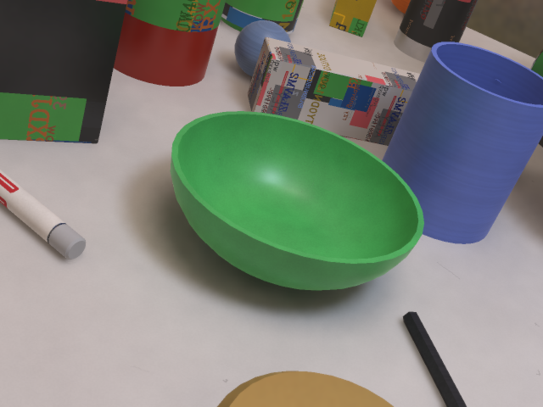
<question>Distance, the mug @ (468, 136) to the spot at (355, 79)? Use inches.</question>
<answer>4.4 inches</answer>
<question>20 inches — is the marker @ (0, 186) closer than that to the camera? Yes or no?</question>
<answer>yes</answer>
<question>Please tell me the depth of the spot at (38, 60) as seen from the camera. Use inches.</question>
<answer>15.1 inches</answer>
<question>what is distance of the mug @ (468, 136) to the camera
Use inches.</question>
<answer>16.5 inches</answer>
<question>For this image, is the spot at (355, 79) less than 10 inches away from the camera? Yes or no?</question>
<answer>no</answer>
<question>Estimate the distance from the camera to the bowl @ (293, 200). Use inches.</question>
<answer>16.8 inches</answer>
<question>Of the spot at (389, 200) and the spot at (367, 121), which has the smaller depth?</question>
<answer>the spot at (389, 200)</answer>
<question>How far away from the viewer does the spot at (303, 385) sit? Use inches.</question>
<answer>10.6 inches</answer>
